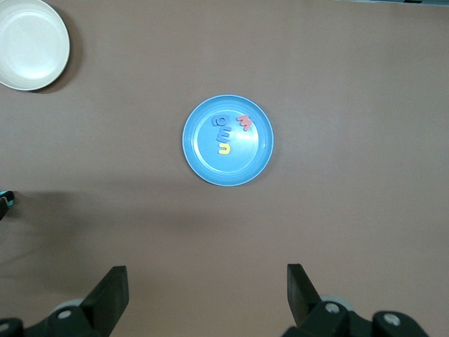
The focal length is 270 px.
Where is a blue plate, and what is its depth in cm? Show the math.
Location: (228, 140)
Edge pixels: (182, 140), (273, 140)
Apparent size = 273 − 182 = 91 px
Actual size ≈ 19.7 cm
Distance = focal length × actual size ÷ apparent size = 270 × 19.7 ÷ 91 = 58.5 cm
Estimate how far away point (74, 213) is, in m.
0.630
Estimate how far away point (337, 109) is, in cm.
60.4
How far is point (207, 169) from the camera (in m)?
0.606
